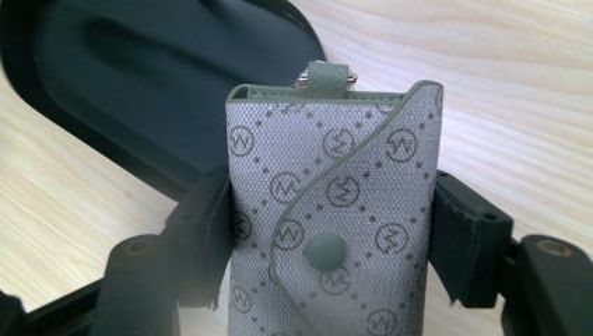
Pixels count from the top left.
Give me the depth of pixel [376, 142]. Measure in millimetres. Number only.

71

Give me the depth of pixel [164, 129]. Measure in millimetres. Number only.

240

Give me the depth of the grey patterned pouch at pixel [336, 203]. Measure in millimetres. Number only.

75

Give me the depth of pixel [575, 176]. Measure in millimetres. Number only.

174

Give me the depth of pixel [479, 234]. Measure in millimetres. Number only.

66

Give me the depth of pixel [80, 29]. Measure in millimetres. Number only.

260

